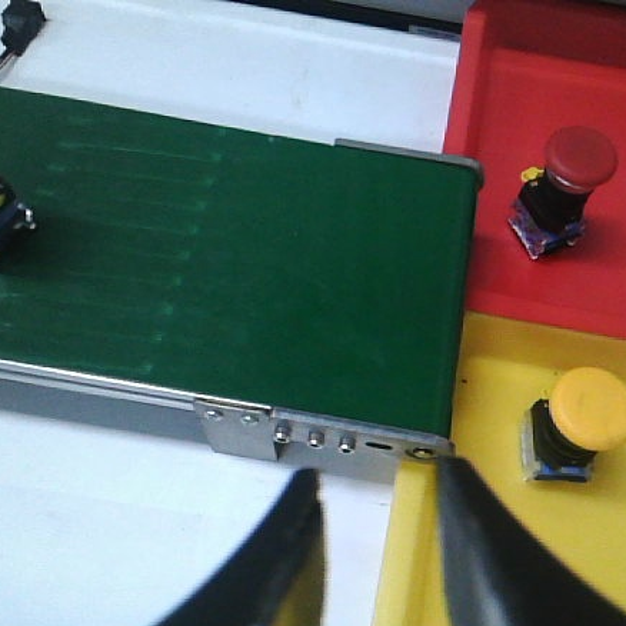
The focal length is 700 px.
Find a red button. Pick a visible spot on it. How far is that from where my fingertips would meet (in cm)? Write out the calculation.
Where the fingertips would meet: pixel (392, 519), depth ~ 11.7 cm
Red button: pixel (580, 153), depth ~ 36.5 cm
Ahead = object depth - fingertip depth = 36.5 - 11.7 = 24.8 cm
Right of the fingertips ~ 10.4 cm
Down from the fingertips ~ -12.1 cm
Straight-line distance = sqrt(ahead**2 + right**2 + down**2) = sqrt(24.8**2 + 10.4**2 + (-12.1)**2) = 29.5 cm
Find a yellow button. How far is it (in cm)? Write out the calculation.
Position in the image: (593, 406)
Edges: (561, 377), (625, 440)
Apparent size = sqrt((625 - 561)**2 + (440 - 377)**2) = 90 px
Real size ~ 3.7 cm
Depth = focal length * real size / apparent size = 700 * 3.7 / 90 = 28.8 cm
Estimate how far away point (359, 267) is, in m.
0.335
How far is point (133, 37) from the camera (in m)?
0.489
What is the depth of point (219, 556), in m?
0.338
